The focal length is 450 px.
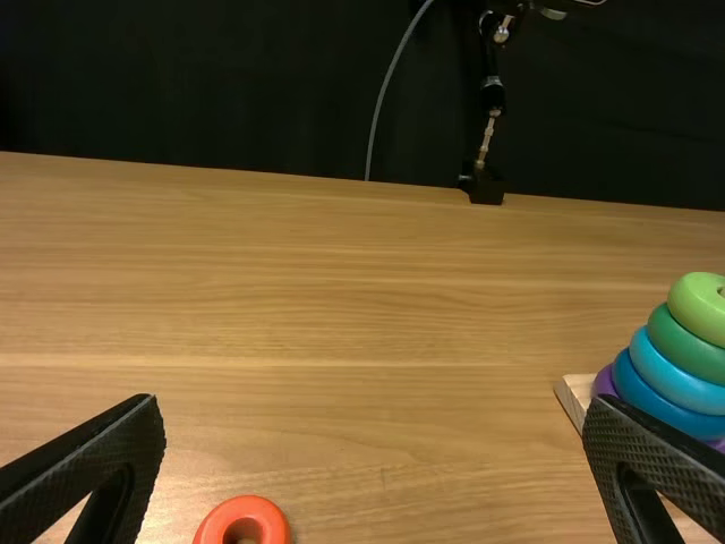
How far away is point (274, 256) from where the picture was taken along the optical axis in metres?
0.42

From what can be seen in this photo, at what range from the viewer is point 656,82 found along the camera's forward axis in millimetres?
687

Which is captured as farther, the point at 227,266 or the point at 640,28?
the point at 640,28

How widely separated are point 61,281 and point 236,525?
0.26 meters

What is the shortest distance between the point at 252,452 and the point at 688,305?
24.8cm

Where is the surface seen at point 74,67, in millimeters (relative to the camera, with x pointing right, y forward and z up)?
(-375, 563, 260)

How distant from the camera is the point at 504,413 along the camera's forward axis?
29.9 cm

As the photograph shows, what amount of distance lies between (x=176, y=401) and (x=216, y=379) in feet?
0.09

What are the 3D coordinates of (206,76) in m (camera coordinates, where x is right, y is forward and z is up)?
(-0.212, 0.586, 0.257)

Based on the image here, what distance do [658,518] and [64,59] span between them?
0.72 meters

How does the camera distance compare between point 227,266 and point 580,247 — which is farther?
point 580,247

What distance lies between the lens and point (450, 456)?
26.5cm

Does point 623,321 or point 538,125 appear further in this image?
point 538,125

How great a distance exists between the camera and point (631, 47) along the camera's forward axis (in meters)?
0.66

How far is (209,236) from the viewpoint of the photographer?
43.9 cm

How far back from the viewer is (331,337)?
34.0cm

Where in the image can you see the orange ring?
[240,523]

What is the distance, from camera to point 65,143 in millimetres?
611
